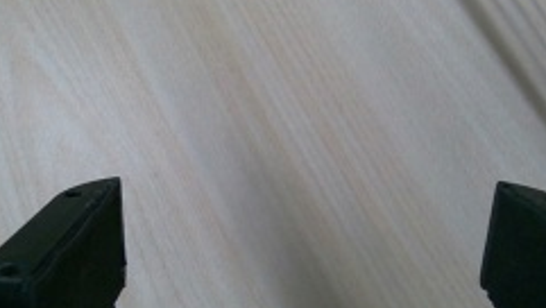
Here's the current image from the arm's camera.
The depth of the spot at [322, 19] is 6 in.
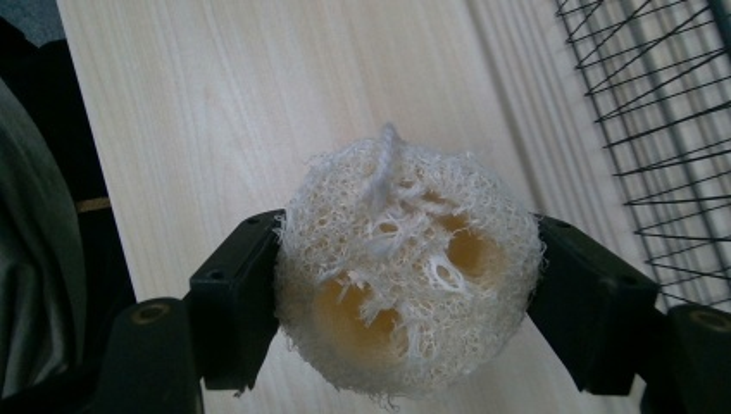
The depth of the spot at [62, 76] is 12 in.
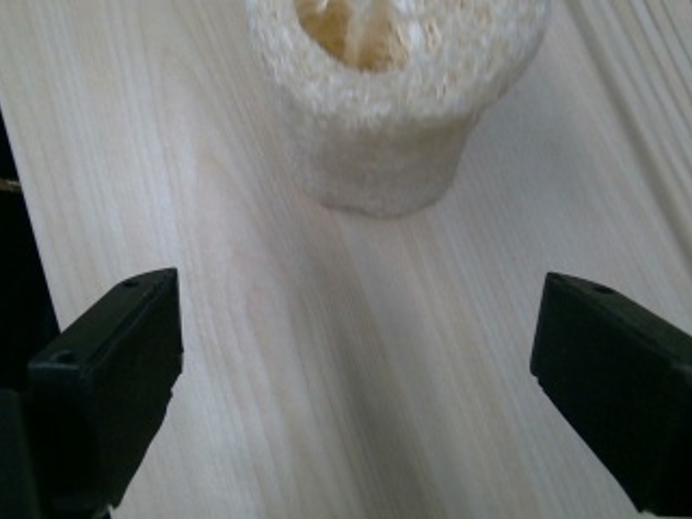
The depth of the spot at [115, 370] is 3 in.
